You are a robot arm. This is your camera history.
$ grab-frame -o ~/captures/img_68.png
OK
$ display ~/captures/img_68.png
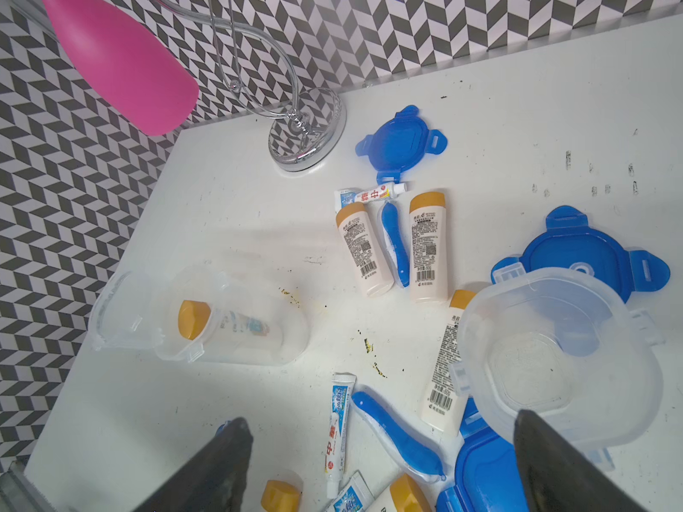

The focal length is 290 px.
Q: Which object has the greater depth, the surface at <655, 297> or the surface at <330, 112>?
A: The surface at <330, 112>, it's more distant.
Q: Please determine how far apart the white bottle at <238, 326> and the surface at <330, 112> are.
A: Somewhere around 34.7 centimeters.
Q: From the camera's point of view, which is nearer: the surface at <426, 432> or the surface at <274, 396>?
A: Should be the surface at <426, 432>.
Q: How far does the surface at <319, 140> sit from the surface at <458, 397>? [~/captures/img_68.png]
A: Around 37.8 centimeters.
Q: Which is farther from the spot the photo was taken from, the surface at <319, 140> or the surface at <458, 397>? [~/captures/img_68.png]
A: The surface at <319, 140> is farther.
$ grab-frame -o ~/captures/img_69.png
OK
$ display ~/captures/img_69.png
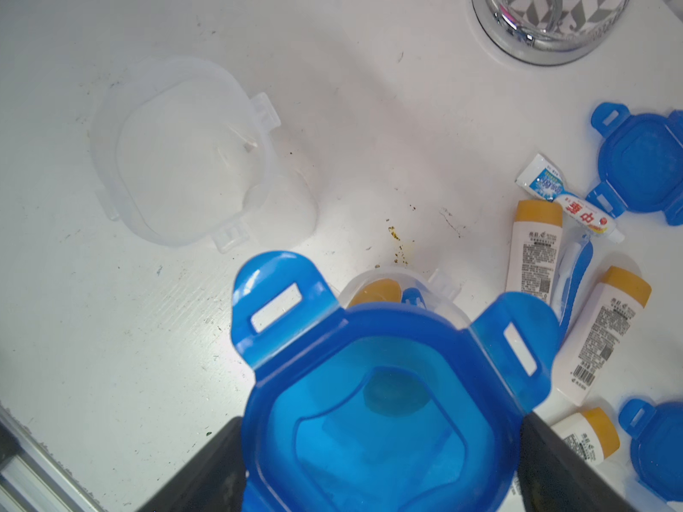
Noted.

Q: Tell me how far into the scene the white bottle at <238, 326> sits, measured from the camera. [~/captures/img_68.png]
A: Around 25.7 centimeters.
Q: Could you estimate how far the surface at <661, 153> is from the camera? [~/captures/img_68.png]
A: Roughly 24.3 centimeters.
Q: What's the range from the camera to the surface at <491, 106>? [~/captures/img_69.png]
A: About 27.1 centimeters.
